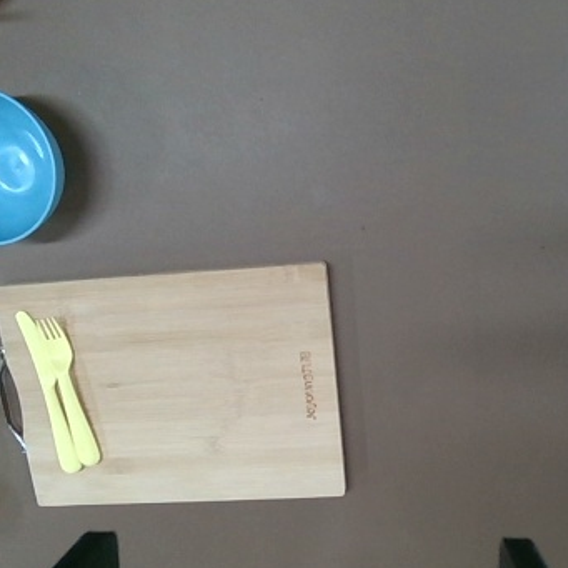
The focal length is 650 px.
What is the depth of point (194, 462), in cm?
66.2
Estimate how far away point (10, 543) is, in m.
0.714
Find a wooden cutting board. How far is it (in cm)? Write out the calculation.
Pixel: (205, 377)
Edges: (21, 400), (335, 379)
Span in pixels = √((335 - 21)² + (400 - 379)²) = 315 px
True span ≈ 32.3 cm
Depth = focal length × true span / span in pixels = 650 × 32.3 / 315 = 66.7 cm
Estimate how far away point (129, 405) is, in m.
0.650
